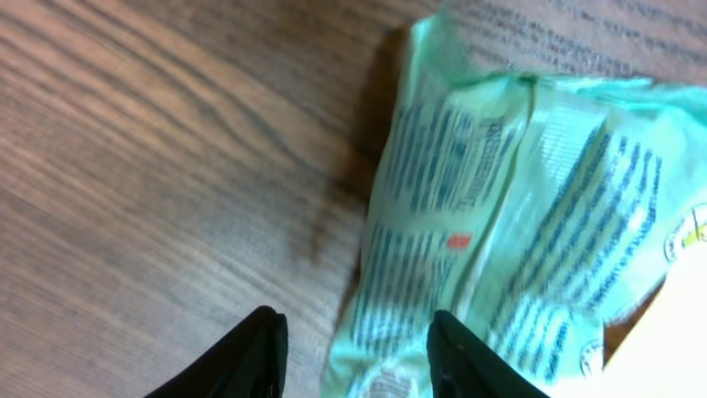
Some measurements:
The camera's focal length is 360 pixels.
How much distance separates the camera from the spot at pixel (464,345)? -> Approximately 7.2 cm.
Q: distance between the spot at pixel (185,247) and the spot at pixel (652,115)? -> Close to 13.8 cm.
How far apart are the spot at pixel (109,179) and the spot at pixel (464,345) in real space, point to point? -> About 11.1 cm apart.
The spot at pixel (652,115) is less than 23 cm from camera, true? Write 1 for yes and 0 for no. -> 1
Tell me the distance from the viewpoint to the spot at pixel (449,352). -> I'd estimate 7.8 cm.
